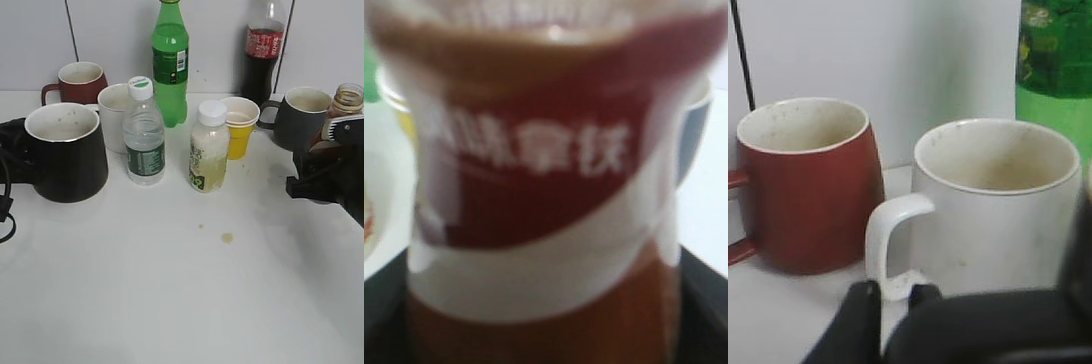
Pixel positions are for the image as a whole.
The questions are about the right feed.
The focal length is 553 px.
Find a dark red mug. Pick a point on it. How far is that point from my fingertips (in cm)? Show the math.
Where the fingertips would meet: pixel (892, 320), depth ≈ 12.0 cm
Dark red mug: pixel (803, 182), depth ≈ 29.8 cm
Forward = object depth − fingertip depth = 29.8 − 12.0 = 17.8 cm
Right of the fingertips ≈ -4.5 cm
Down from the fingertips ≈ -2.8 cm
Distance = √(forward² + right² + down²) = √(17.8² + (-4.5)² + (-2.8)²) = 18.6 cm
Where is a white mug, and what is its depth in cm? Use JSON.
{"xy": [994, 205], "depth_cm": 24.8}
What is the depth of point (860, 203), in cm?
31.9
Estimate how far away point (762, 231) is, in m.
0.321
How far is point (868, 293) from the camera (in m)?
0.109
